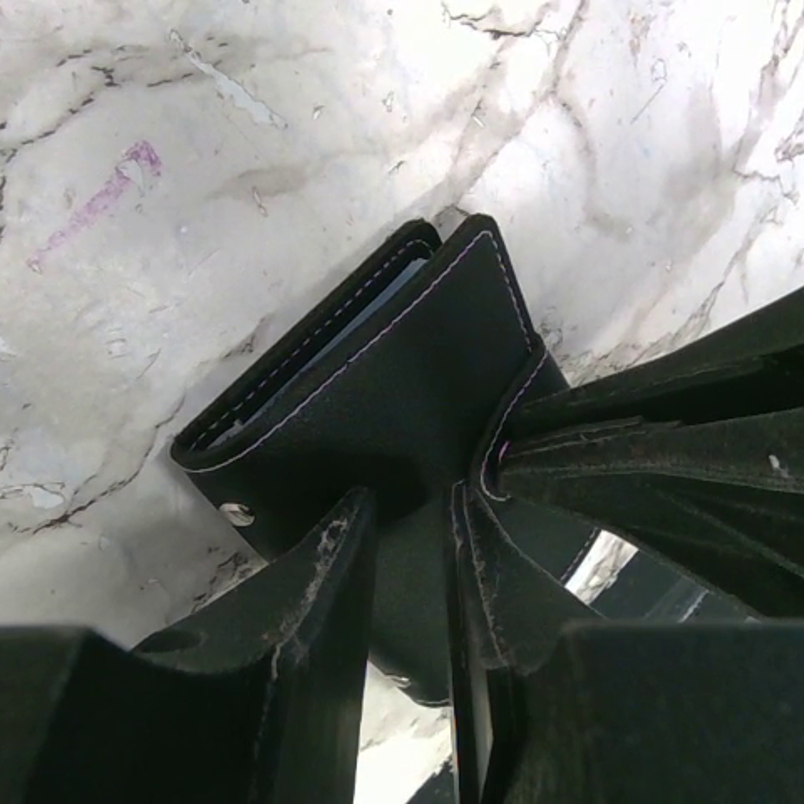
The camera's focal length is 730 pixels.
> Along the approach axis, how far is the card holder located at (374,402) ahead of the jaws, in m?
0.012 meters
